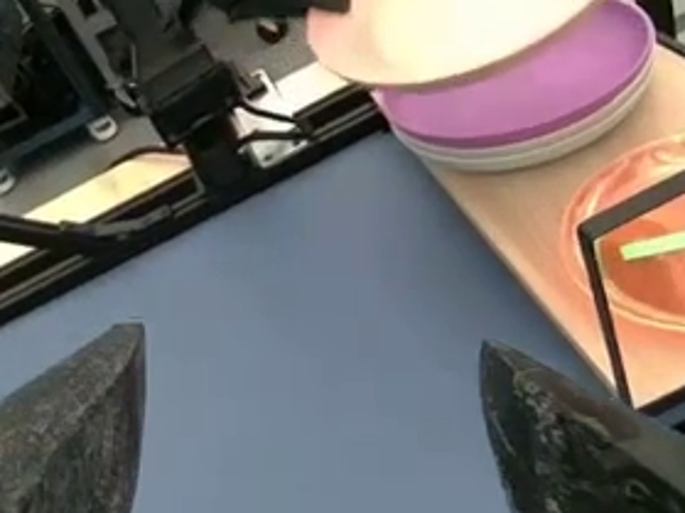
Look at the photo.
> Please tell me the depth of the spot at pixel (84, 295) as seen from the camera. I need it in cm. Leave out the unit.
73.4
> Could you check if the spot at pixel (305, 408) is closer to the camera than 75 centimetres? Write 1 for yes and 0 for no.
1
> Tell me how far into the scene the spot at pixel (629, 141) sits, measured from the camera. I need it in cm. Leave out the unit.
56.8
> Report the depth value at the spot at pixel (244, 222). I need it in cm. Leave out the unit.
73.1
> The spot at pixel (47, 15) is how far from the camera in cm? Leave out the unit.
257.5
